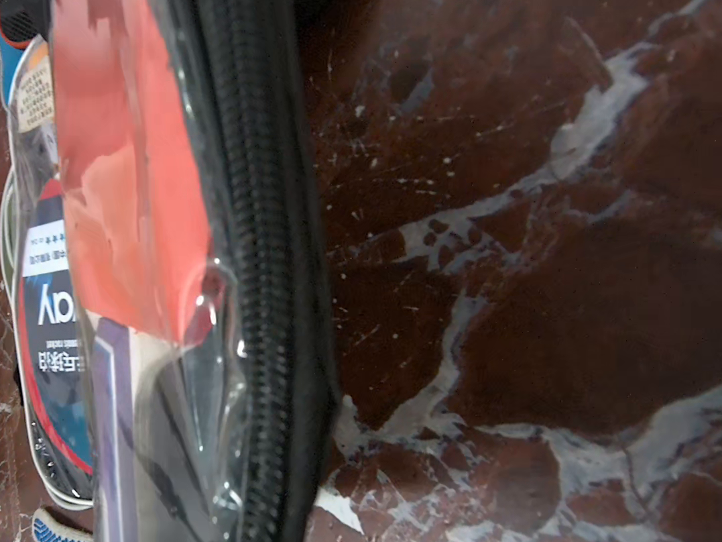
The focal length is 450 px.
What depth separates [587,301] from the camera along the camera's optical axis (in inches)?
6.59

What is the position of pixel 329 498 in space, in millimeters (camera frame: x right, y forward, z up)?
(-14, 194, -92)

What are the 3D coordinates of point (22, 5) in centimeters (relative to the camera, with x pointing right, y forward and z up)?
(-24.3, 28.7, 18.2)

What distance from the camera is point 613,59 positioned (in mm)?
174

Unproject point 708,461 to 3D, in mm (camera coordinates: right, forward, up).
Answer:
(91, 151, -49)

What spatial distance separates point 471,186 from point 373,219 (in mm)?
39

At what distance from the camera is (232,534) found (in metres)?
0.061

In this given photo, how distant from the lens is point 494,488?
17.0cm

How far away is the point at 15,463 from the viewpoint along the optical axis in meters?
0.322

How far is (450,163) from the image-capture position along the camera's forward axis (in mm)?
192

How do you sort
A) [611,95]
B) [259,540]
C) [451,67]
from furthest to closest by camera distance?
[451,67] > [611,95] > [259,540]

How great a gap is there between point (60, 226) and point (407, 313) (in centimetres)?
19.7

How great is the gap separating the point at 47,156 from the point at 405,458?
24.5 cm

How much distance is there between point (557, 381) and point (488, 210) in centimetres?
5.9

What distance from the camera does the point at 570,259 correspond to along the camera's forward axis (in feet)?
0.561

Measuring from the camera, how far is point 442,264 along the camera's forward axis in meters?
0.188

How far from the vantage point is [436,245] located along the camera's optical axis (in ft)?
0.623

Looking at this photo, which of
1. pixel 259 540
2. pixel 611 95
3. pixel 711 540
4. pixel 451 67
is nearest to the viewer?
pixel 259 540

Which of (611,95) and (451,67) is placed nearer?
(611,95)

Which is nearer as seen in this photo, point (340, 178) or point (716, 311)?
point (716, 311)

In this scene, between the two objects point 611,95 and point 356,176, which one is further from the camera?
point 356,176
